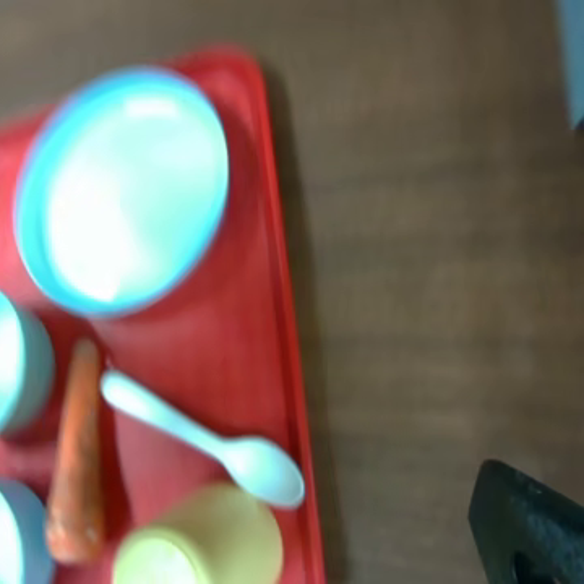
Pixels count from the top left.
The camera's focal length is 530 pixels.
If the white spoon seen at (258, 463) is tapped gently on its left side as the camera sees it, so it shifts a bit, are the carrot seen at (73, 529) and the white spoon seen at (258, 463) further apart or closer together afterwards?
[A] closer together [B] further apart
[B]
If the image were cropped to keep only x < width / 2, would the light blue bowl seen at (120, 201) be cut out?
[A] yes [B] no
[B]
To widen the gap between the white spoon seen at (258, 463) and the carrot seen at (73, 529) by nudging only the carrot seen at (73, 529), which side of the carrot seen at (73, 529) do you touch, right or left, in the camera's view?
[A] left [B] right
[B]
